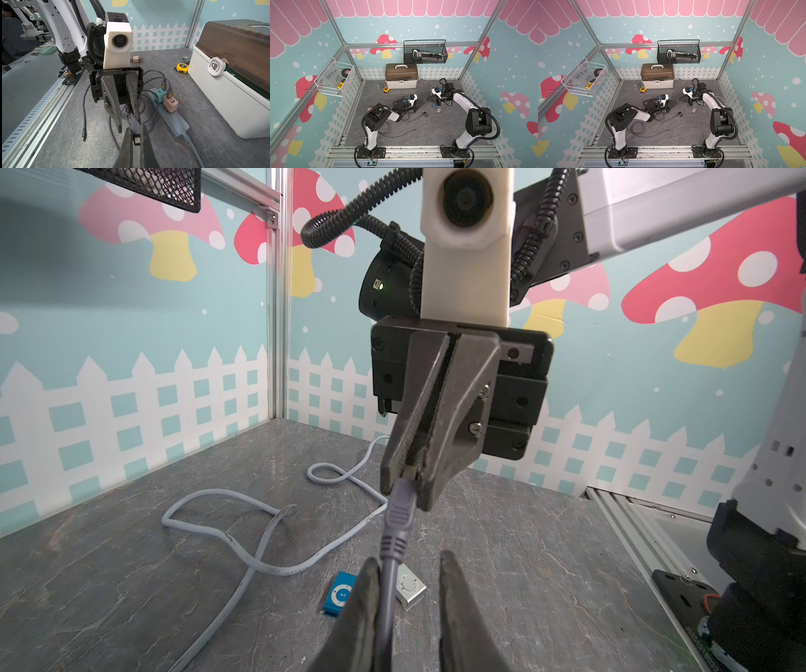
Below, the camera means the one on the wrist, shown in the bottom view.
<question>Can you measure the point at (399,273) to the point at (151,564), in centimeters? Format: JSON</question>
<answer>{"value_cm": 36.1}</answer>
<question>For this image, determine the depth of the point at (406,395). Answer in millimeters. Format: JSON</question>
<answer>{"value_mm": 123}</answer>
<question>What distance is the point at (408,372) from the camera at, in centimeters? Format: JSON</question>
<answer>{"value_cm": 13.3}</answer>
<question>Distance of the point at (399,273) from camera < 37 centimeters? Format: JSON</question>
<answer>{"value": true}</answer>
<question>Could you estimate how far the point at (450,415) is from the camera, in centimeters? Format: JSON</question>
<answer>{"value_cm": 11.4}</answer>
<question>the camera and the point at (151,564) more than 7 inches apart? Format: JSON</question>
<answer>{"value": true}</answer>
